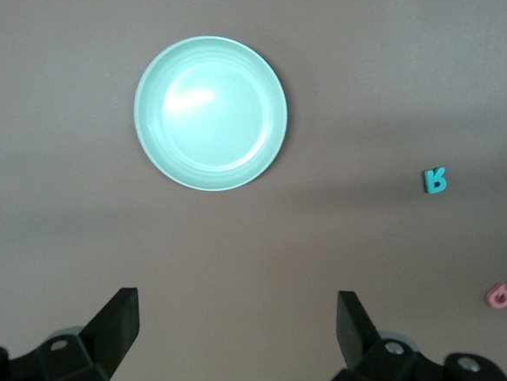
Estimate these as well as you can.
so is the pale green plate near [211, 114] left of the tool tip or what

yes

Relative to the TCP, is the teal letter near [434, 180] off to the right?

yes

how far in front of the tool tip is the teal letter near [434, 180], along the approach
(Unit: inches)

about 12.5 in

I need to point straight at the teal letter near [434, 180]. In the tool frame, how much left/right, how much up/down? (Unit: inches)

right 10.2 in, up 1.3 in

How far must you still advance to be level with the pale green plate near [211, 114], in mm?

about 309 mm

